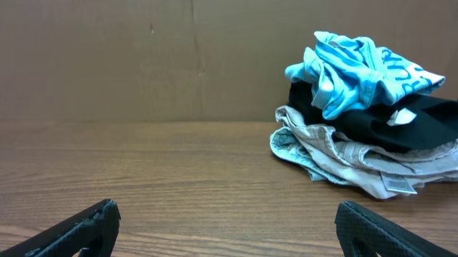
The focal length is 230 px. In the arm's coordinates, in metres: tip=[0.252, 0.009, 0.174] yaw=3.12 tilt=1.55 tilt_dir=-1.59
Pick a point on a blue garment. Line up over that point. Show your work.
Blue garment: pixel (360, 76)
Going straight down, the gripper lands: below the picture
Error right in the picture ≈ 0.180 m
Error up in the picture ≈ 0.246 m
Picture right, in the arm's axes = (cos(yaw), sin(yaw)) = (cos(3.12), sin(3.12)) = (-1.000, 0.022)
Picture up, in the arm's axes = (-sin(yaw), cos(yaw)) = (-0.022, -1.000)
Move = error right × picture right + error up × picture up = 0.180 × (-1.000, 0.022) + 0.246 × (-0.022, -1.000) = (-0.185, -0.242) m
Target = tip + move = (0.252, 0.009) + (-0.185, -0.242) = (0.067, -0.233) m
Distance to move = √((-0.185)² + (-0.242)²) = 0.305 m
Already lined up (within 0.02 m)? 0.305 ≥ 0.02, so no
